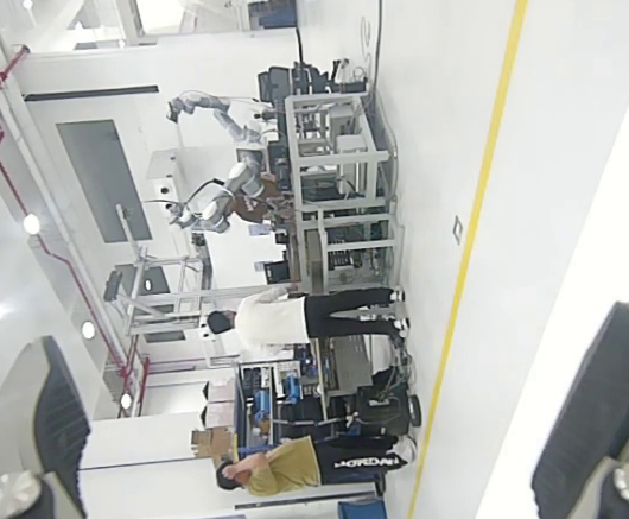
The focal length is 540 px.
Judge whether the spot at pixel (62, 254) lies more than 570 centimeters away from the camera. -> yes
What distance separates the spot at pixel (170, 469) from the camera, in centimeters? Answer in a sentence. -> Along the camera's viewing axis, the spot at pixel (170, 469) is 586.7 centimeters out.
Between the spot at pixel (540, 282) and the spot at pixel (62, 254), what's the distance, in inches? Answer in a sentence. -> The spot at pixel (62, 254) lies at a distance from the spot at pixel (540, 282) of about 272.9 inches.
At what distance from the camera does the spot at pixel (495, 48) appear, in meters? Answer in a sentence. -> The range from the camera to the spot at pixel (495, 48) is 2.232 meters.
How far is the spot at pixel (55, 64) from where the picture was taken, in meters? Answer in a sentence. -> Looking through the camera, the spot at pixel (55, 64) is about 6.984 meters away.
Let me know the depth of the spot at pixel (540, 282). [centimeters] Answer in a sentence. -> Looking through the camera, the spot at pixel (540, 282) is about 195.3 centimeters away.
